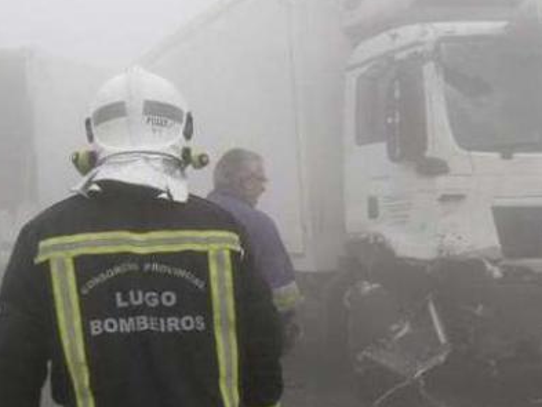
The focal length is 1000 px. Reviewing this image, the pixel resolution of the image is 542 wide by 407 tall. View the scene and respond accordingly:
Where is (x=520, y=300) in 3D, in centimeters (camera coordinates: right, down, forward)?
(164, 63, 650)

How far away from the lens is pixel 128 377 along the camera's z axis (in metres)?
2.41

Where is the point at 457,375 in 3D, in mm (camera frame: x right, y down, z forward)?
(1413, 1308, 7491)

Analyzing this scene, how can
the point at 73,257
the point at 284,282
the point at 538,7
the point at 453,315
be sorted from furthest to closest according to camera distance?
1. the point at 538,7
2. the point at 453,315
3. the point at 284,282
4. the point at 73,257

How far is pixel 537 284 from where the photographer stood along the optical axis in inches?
263

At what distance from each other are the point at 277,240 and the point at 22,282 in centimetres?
314

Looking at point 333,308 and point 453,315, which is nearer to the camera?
point 453,315

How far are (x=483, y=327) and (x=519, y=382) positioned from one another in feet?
3.71

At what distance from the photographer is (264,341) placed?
2.65 m

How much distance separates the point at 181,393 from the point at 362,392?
4998 millimetres

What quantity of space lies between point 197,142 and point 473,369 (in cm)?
497

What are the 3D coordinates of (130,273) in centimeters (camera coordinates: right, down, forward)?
(-34, 17, 244)

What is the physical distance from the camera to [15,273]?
2514 mm

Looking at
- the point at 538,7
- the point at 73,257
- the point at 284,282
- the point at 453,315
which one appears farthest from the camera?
the point at 538,7

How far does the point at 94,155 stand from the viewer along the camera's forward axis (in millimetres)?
2722

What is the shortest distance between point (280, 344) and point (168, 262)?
0.42m

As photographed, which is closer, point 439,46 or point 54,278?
point 54,278

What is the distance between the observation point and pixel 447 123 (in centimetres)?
691

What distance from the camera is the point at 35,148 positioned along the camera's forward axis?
12074 millimetres

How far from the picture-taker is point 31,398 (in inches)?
100

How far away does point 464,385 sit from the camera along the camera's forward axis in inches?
292

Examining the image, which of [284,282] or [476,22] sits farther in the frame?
[476,22]

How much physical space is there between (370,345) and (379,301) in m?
0.32
